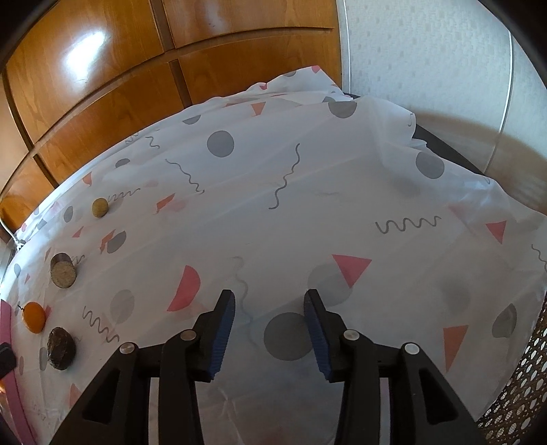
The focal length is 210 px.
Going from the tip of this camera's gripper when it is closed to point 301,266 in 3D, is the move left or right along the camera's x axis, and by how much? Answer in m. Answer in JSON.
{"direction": "right", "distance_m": 0.021}

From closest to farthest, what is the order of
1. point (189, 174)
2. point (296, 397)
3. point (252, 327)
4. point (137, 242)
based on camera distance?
point (296, 397) → point (252, 327) → point (137, 242) → point (189, 174)

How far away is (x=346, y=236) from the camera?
0.149 metres

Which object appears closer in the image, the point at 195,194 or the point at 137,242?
the point at 137,242

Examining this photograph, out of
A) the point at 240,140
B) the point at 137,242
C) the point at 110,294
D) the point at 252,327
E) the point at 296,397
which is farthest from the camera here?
the point at 240,140

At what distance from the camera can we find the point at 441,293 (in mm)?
106

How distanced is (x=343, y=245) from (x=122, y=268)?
194 mm

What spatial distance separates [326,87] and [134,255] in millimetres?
394

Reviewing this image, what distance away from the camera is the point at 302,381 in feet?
0.310

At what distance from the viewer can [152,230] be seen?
18.5cm

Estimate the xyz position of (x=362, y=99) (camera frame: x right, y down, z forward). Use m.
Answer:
(0.096, -0.142, 0.164)

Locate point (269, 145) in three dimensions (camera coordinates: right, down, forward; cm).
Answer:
(0.0, -9.7, 20.3)

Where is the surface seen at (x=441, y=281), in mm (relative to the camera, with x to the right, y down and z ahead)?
(125, 30, 111)

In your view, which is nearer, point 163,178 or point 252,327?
point 252,327

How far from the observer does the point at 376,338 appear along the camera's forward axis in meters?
0.101

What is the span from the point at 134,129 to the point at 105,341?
0.406 m

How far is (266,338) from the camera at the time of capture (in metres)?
0.113

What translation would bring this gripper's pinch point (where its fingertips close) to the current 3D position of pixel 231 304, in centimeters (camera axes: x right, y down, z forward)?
(-2.2, -0.1, -1.9)

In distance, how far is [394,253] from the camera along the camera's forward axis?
0.133 m

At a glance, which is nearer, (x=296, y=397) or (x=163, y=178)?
(x=296, y=397)

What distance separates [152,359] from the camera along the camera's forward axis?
6.0 cm

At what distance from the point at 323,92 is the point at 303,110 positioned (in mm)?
175

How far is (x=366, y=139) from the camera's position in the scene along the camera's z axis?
0.599ft

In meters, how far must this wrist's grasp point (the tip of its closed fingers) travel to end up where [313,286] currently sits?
0.028

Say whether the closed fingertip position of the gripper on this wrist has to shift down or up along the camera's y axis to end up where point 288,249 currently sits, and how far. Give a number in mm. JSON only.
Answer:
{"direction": "up", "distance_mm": 29}

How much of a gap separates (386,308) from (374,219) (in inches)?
2.91

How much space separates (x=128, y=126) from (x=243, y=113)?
261 mm
